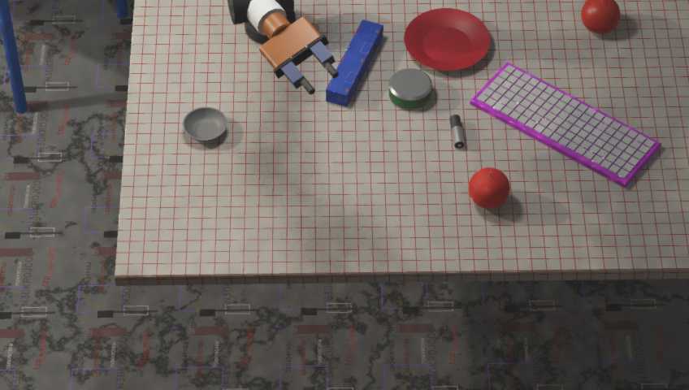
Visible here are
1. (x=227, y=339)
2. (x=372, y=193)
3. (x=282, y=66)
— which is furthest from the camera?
(x=227, y=339)

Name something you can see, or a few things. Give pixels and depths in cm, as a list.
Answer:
- battery (457,131): 392.3 cm
- box (354,62): 401.8 cm

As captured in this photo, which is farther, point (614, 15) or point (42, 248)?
point (42, 248)

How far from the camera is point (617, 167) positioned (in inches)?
152.31

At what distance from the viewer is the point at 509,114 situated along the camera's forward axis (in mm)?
3959

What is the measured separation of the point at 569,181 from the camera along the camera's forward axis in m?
3.87

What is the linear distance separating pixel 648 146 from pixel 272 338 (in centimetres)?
96.5

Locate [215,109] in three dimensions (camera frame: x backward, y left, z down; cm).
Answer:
(-395.8, 25.1, -16.7)

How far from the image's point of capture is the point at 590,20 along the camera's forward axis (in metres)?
4.07

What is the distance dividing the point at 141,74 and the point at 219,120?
8.22 inches

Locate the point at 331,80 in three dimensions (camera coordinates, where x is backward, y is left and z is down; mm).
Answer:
(-3989, 26, -226)

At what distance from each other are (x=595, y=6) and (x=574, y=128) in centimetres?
28.9

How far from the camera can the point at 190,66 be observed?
4.06 metres

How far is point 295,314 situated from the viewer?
4416 millimetres

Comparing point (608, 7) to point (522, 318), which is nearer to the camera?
point (608, 7)

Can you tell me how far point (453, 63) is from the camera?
4.05 m

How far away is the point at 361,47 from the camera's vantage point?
13.270 ft

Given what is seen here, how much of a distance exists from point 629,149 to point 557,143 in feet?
0.45
